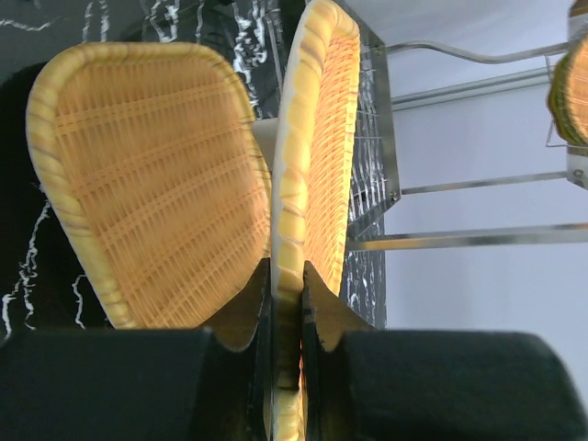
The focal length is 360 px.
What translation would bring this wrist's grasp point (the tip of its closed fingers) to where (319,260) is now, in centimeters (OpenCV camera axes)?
(1.9, 0.7, 10.8)

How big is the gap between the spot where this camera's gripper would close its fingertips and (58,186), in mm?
120

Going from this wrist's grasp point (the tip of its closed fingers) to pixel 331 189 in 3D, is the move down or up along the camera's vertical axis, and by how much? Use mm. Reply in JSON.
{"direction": "up", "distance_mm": 44}

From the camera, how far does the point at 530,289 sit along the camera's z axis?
765 mm

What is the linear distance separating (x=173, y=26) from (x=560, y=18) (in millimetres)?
696

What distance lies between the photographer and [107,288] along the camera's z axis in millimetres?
188

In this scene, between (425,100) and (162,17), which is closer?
(162,17)

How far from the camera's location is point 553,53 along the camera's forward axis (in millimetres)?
539

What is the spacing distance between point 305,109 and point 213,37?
272 mm

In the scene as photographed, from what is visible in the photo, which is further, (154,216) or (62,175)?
(154,216)

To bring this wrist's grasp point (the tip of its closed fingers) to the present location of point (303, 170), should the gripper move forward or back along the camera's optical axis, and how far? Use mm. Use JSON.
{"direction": "back", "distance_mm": 46}

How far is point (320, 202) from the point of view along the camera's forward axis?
24.9 cm

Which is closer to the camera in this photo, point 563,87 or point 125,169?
point 125,169

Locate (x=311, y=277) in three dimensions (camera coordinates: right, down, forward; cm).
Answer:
(0.6, 1.8, 12.0)

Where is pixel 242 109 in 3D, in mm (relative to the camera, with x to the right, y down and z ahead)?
(-47, -101, 315)

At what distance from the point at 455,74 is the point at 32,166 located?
862mm

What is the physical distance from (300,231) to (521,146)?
2.890 ft

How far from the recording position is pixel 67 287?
0.197 meters

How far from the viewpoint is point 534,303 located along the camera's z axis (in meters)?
0.760

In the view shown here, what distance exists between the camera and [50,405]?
0.030m

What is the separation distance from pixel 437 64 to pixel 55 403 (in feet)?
2.925

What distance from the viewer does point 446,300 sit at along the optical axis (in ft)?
2.743

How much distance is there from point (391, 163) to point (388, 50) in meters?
0.202

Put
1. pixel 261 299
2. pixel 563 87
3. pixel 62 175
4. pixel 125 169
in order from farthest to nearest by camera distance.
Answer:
pixel 563 87 → pixel 125 169 → pixel 62 175 → pixel 261 299

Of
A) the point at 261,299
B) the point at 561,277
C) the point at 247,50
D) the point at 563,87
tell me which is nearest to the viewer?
the point at 261,299

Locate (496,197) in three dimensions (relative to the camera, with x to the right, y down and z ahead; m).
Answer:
(0.460, -0.061, 0.812)

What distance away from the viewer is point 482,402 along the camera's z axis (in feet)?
0.100
